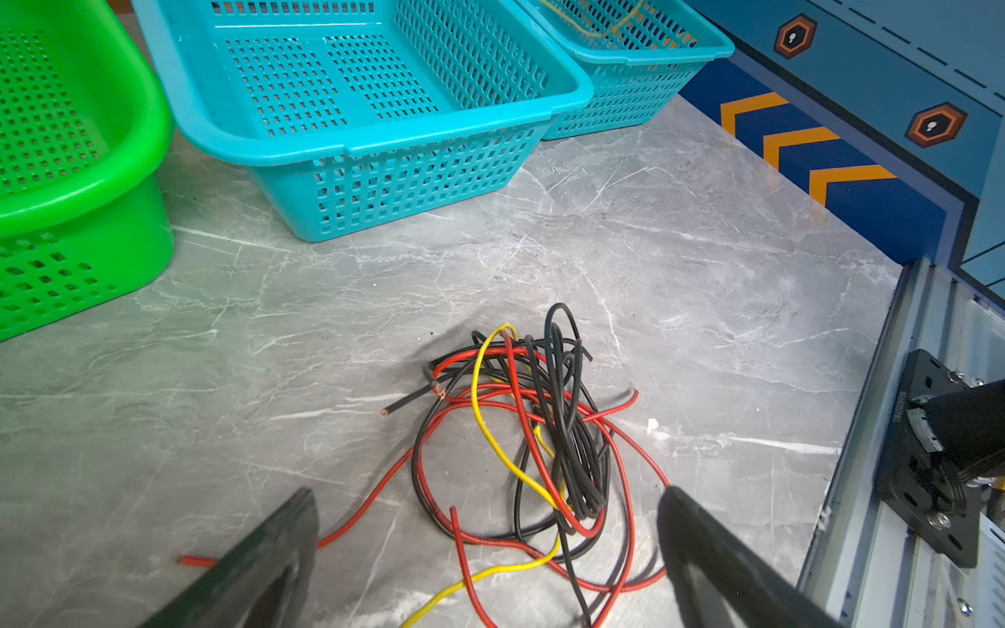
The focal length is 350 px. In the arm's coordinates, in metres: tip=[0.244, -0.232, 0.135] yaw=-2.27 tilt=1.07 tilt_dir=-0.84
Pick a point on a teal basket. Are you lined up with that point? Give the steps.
Teal basket: at (644, 62)
Where the gripper would land if lowered straight down: (438, 533)
Error right in the picture ≈ 0.144 m
Error up in the picture ≈ 0.335 m
Picture right, in the arm's axes = (cos(yaw), sin(yaw)) = (cos(-2.27), sin(-2.27)) = (-0.644, -0.765)
Picture up, in the arm's axes = (-sin(yaw), cos(yaw)) = (0.765, -0.644)
Move = error right · picture right + error up · picture up = 0.144 · (-0.644, -0.765) + 0.335 · (0.765, -0.644) = (0.164, -0.326) m
Target = tip + move = (0.244, -0.232) + (0.164, -0.326) = (0.408, -0.558) m
Length of the move = √(0.164² + (-0.326)²) = 0.365 m
Lined up (within 0.02 m)? 0.365 ≥ 0.02, so no
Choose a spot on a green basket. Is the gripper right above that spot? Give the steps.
Green basket: at (85, 119)
Where the gripper would land if lowered straight down: (438, 533)
Error right in the picture ≈ -0.287 m
Error up in the picture ≈ 0.249 m
Picture right, in the arm's axes = (cos(yaw), sin(yaw)) = (cos(-2.27), sin(-2.27)) = (-0.644, -0.765)
Picture up, in the arm's axes = (-sin(yaw), cos(yaw)) = (0.765, -0.644)
Move = error right · picture right + error up · picture up = -0.287 · (-0.644, -0.765) + 0.249 · (0.765, -0.644) = (0.375, 0.059) m
Target = tip + move = (0.244, -0.232) + (0.375, 0.059) = (0.619, -0.173) m
Length of the move = √(0.375² + 0.059²) = 0.380 m
Lined up (within 0.02 m)? 0.380 ≥ 0.02, so no
